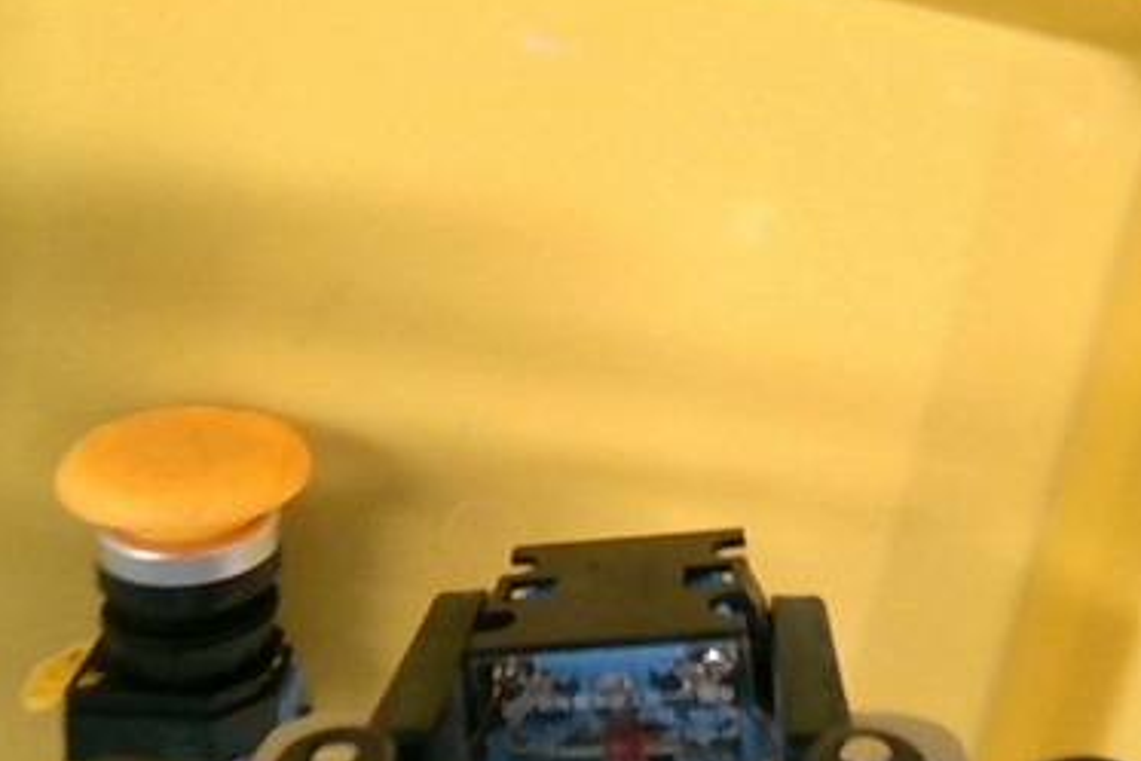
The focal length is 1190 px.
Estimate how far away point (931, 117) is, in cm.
21.7
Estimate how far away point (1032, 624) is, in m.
0.24
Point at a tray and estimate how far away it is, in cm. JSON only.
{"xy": [650, 151], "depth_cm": 21.3}
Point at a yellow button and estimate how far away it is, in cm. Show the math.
Position in the image: (172, 478)
Endpoints: (56, 479), (307, 479)
Span in the image = 307 - 56 = 251 px
Actual span ~ 3.8 cm
Depth = focal length * actual span / span in the image = 1190 * 3.8 / 251 = 18.0 cm
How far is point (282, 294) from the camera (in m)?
0.21
